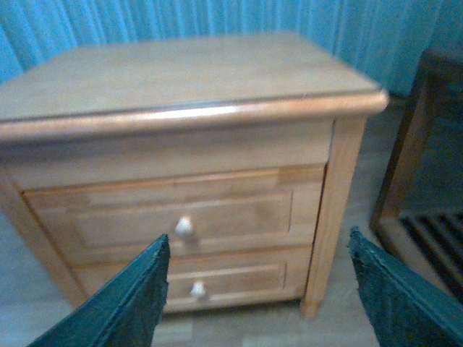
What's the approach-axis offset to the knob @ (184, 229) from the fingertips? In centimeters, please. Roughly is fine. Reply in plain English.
The forward distance from the fingertips along the tool axis to the knob @ (184, 229) is 23 centimeters.
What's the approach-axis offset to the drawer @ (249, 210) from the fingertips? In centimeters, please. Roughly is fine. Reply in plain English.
The forward distance from the fingertips along the tool axis to the drawer @ (249, 210) is 25 centimeters.
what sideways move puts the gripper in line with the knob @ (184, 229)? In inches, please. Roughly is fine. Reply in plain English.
To line the gripper up with the knob @ (184, 229), it needs to move 3 inches left.
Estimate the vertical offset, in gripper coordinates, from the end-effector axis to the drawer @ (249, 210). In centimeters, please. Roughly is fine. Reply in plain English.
The up/down offset of the drawer @ (249, 210) from the tool axis, in gripper coordinates, is 17 centimeters down.
